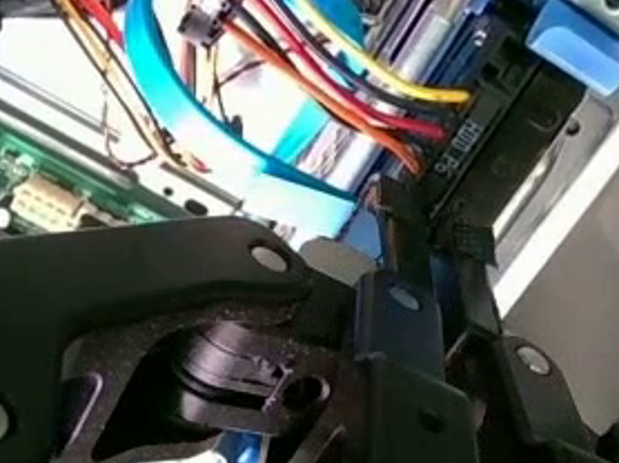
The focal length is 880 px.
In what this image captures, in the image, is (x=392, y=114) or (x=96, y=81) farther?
(x=96, y=81)

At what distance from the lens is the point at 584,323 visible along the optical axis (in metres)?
0.275

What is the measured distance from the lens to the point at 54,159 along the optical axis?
32.5 cm

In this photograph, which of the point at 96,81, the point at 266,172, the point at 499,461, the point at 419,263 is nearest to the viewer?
the point at 499,461

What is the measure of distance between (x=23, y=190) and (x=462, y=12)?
202 mm

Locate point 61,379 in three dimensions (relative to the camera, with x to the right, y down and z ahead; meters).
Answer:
(-0.022, 0.013, 0.078)

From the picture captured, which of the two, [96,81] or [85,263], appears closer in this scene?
[85,263]

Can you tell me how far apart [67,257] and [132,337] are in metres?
0.011

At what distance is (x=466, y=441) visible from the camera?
8.9 cm

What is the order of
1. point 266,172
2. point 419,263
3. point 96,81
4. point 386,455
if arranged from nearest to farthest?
point 386,455 < point 419,263 < point 266,172 < point 96,81

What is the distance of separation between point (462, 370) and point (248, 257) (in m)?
0.038

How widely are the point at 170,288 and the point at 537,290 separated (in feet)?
0.809

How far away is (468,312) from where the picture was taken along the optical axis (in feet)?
0.429

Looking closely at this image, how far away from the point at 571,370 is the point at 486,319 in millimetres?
149

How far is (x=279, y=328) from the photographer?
0.110m

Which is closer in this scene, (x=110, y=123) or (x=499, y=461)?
(x=499, y=461)

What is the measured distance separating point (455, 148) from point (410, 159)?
0.011m

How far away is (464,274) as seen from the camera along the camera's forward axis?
0.140 meters

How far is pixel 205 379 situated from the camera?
4.26 inches

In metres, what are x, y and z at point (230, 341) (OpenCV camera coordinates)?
(-0.009, 0.013, 0.106)

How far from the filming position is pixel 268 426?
4.46 inches

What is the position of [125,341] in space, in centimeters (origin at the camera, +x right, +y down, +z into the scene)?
(-1.9, 1.2, 9.2)

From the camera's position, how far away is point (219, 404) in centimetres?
11.0
